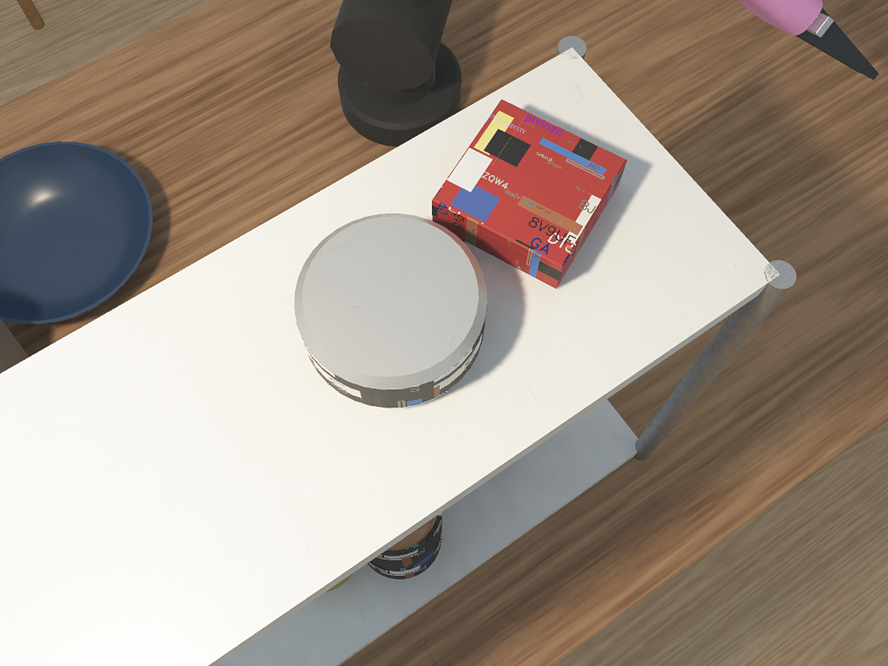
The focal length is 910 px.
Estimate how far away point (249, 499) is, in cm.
39.8
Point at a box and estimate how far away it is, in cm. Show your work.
Position in the image: (527, 192)
Edge pixels: (462, 156), (593, 225)
Apparent size = sqrt((593 - 462)^2 + (225 - 156)^2) = 148 px
Real size ≈ 7.1 cm
Distance = focal length * real size / apparent size = 910 * 7.1 / 148 = 43.7 cm
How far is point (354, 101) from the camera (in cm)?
83.2
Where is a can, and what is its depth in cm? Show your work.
Position in the image: (391, 310)
Edge pixels: (390, 213), (390, 408)
Apparent size = 408 - 213 = 195 px
Real size ≈ 8.7 cm
Distance = focal length * real size / apparent size = 910 * 8.7 / 195 = 40.6 cm
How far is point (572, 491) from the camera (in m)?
0.717
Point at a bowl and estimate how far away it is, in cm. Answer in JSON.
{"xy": [68, 230], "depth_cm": 81.4}
